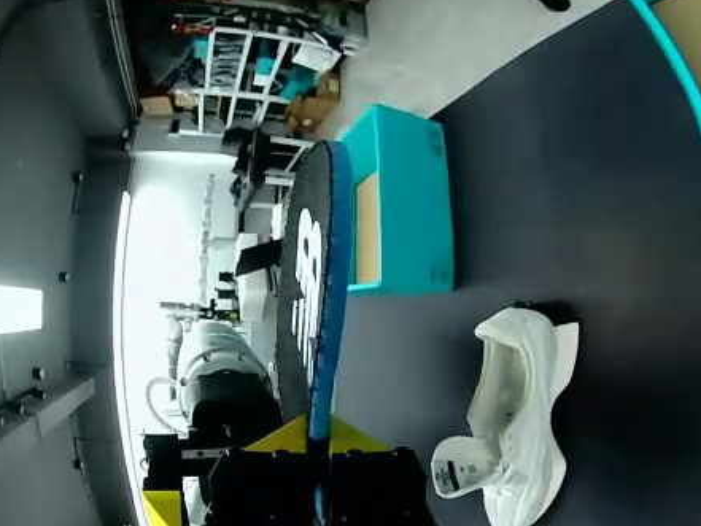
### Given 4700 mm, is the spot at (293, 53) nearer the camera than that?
Yep.

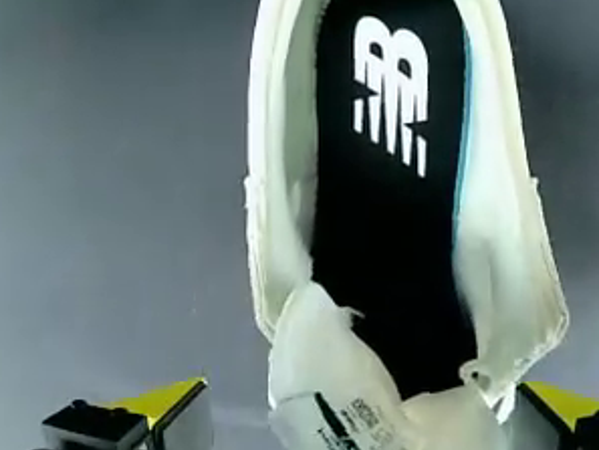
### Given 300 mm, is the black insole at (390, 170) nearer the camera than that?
Yep.

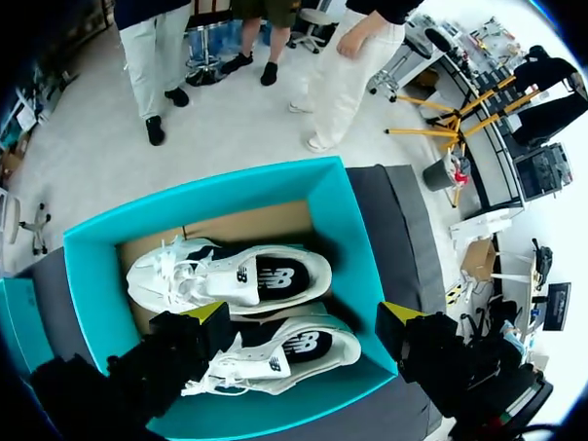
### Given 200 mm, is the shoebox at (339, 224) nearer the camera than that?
Nope.

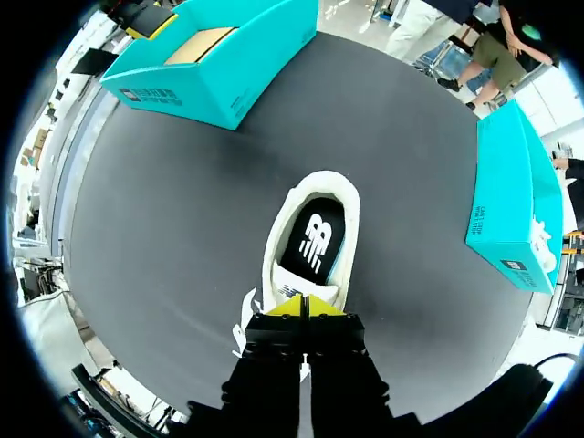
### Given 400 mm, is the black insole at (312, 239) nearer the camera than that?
Yep.

